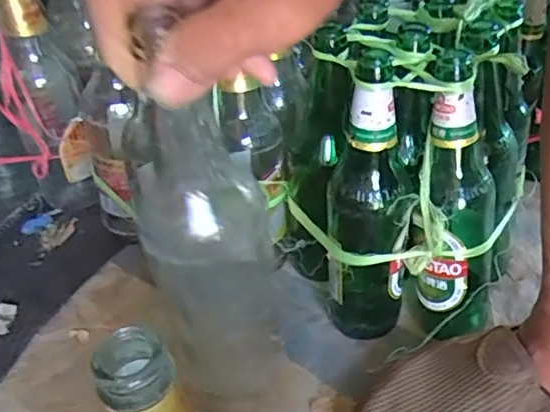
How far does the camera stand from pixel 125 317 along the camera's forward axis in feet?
1.883

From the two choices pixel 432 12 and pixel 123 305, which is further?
pixel 123 305

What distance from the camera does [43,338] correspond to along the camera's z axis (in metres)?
0.565

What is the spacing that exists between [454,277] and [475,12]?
0.766ft

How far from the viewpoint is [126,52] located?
256 millimetres

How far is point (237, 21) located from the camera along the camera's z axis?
236 mm

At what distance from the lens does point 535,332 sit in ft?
1.365

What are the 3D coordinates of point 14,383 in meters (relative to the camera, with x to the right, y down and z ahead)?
(-0.218, 0.152, 0.534)

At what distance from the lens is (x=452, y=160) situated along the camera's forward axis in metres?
0.427

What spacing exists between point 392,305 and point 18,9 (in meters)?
0.442

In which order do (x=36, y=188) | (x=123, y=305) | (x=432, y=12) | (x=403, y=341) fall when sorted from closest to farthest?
(x=432, y=12) < (x=403, y=341) < (x=123, y=305) < (x=36, y=188)

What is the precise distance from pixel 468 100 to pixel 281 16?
0.712 feet

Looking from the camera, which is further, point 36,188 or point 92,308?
point 36,188

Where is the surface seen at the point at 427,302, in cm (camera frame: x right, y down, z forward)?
(14.0, 8.8, 49.9)

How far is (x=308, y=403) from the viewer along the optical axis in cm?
48.1

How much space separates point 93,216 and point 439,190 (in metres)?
0.414

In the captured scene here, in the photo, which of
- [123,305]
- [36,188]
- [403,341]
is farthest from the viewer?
[36,188]

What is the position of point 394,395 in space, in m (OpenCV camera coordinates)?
(0.098, 0.153, 0.448)

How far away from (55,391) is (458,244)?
0.366 meters

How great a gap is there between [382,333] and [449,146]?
0.649 ft

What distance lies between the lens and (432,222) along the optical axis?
438 mm

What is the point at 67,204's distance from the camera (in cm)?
68.9
